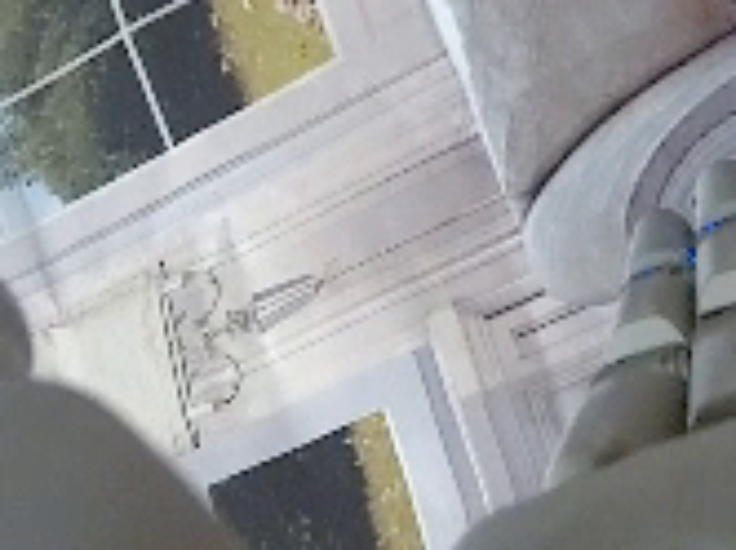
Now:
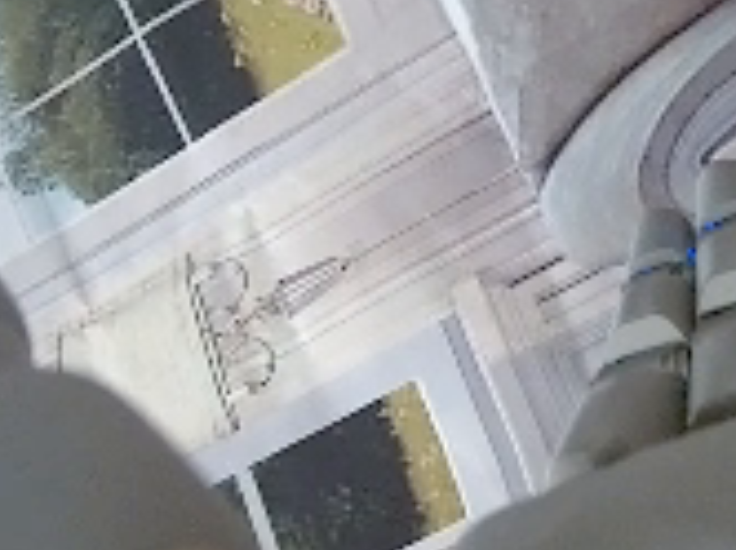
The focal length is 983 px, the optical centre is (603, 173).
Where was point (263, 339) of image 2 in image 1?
[231, 355]
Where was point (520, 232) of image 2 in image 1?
[501, 263]
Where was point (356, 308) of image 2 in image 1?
[328, 329]
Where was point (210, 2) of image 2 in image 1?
[201, 4]
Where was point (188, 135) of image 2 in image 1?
[169, 139]
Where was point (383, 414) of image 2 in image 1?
[348, 443]
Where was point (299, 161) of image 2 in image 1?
[280, 173]
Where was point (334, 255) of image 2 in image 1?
[309, 273]
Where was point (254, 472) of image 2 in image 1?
[213, 493]
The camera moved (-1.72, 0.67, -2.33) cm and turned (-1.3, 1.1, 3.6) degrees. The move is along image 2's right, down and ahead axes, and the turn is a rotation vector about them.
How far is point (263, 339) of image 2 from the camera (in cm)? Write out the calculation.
Match in image 1: (231, 355)
Lens distortion: small, but non-square pixels can throw off triangulation
Estimated depth ≈ 61.1 cm
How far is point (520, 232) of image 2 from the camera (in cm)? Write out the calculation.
Match in image 1: (501, 263)
Lens distortion: small, but non-square pixels can throw off triangulation
Estimated depth ≈ 57.8 cm
